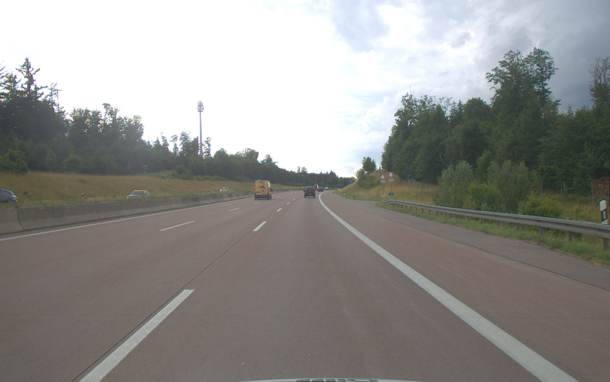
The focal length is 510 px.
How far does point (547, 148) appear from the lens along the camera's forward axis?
2340 inches

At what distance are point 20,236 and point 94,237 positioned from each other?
8.48 ft

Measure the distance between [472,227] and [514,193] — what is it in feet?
35.0

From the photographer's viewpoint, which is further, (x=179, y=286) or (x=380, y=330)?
(x=179, y=286)

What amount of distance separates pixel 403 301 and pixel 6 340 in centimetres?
483

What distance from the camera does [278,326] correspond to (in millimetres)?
5884

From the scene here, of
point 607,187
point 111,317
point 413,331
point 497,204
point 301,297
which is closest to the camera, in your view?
point 413,331

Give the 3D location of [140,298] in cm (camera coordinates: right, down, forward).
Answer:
(-240, 149, 724)

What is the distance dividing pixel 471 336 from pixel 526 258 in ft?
23.7

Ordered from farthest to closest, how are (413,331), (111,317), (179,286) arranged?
1. (179,286)
2. (111,317)
3. (413,331)

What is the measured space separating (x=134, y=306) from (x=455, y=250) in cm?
922

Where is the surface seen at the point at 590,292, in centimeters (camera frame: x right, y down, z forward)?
(443, 157, 812)

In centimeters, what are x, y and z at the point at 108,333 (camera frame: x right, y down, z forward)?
(-217, 149, 551)

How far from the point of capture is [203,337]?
549 centimetres

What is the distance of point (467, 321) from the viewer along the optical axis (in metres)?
6.12

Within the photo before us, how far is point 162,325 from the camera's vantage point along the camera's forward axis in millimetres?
5797

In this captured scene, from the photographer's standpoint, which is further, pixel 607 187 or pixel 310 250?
pixel 607 187

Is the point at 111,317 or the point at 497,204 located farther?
the point at 497,204

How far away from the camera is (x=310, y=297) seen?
7.37m

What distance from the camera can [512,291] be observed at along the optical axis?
26.5ft

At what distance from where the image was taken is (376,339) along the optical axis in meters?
5.41

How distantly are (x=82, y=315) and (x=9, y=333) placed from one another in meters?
0.94

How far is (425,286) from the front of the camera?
327 inches
